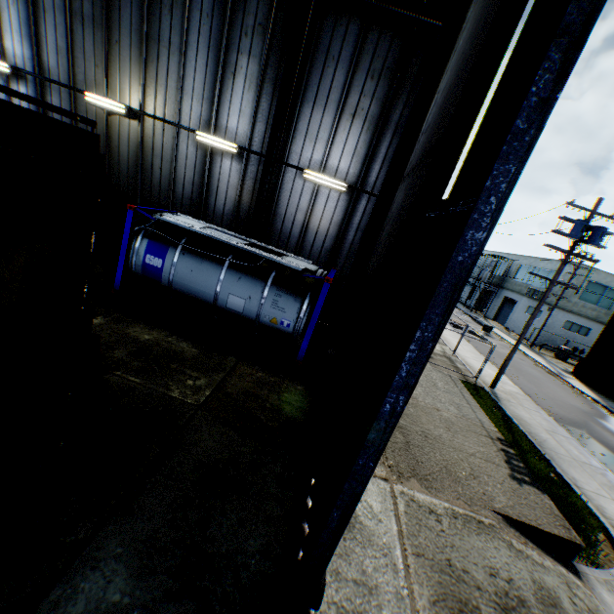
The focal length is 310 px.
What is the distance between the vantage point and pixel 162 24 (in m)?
10.5

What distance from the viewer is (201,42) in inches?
414

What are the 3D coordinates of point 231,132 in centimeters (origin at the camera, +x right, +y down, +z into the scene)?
(-280, -649, 1156)

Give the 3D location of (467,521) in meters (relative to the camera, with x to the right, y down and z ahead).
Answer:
(3.20, 4.29, 6.27)

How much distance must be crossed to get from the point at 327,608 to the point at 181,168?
13756 mm

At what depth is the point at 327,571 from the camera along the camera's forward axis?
4463 mm

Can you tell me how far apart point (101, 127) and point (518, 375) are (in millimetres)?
27422

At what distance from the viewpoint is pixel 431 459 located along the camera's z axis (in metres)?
7.85

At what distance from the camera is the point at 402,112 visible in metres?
10.3

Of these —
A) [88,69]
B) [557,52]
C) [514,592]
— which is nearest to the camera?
[557,52]

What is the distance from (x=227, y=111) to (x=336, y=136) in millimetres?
4047

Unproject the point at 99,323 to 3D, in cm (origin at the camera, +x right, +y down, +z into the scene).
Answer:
(-570, 45, 853)

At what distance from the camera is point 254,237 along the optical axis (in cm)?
1253

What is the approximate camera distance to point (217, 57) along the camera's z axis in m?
10.6

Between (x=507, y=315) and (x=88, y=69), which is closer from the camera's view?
(x=88, y=69)

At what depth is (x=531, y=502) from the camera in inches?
298

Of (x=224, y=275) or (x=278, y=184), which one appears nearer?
(x=224, y=275)

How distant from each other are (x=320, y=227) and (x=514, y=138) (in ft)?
33.8

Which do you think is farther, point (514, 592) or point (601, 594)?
point (601, 594)

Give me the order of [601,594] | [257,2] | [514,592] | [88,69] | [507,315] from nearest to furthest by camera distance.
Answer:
[514,592] < [601,594] < [257,2] < [88,69] < [507,315]

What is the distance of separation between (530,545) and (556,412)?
13.6 metres

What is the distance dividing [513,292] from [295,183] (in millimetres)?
43033

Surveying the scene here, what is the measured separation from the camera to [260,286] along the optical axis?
9932 mm
